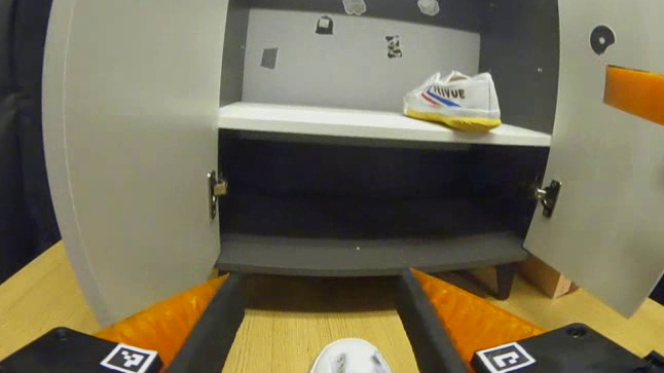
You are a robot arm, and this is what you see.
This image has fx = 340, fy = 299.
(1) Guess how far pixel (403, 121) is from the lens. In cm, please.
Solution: 41.8 centimetres
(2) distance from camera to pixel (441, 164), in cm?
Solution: 65.0 centimetres
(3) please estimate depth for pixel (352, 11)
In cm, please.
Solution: 53.8 centimetres
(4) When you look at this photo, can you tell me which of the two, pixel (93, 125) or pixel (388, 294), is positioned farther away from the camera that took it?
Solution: pixel (388, 294)
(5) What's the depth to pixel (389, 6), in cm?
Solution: 53.7 centimetres
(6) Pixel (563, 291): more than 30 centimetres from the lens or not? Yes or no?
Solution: yes
